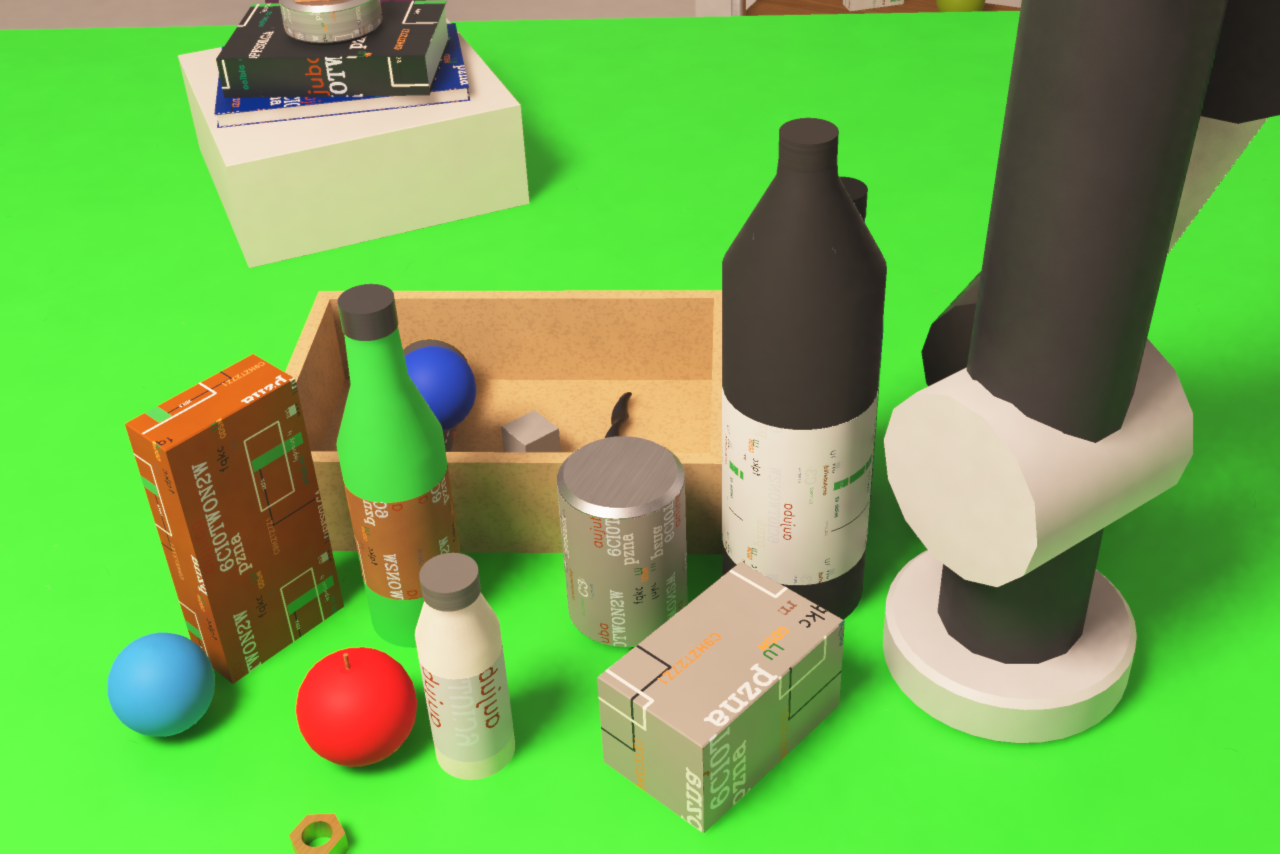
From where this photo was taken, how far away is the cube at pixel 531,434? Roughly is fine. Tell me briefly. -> 40 inches.
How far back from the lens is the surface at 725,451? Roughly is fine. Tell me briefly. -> Roughly 34 inches.
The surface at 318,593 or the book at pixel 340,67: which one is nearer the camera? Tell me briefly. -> The surface at 318,593, by the look of it.
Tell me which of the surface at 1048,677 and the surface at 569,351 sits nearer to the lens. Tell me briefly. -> Closer: the surface at 1048,677
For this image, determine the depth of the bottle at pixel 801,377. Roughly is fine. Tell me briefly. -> Roughly 31 inches.
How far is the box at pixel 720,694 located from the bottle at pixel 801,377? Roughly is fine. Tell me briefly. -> The distance is about 7 inches.
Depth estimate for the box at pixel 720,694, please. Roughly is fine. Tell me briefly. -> Looks like 30 inches.
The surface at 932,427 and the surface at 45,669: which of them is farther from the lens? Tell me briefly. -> My answer is the surface at 45,669.
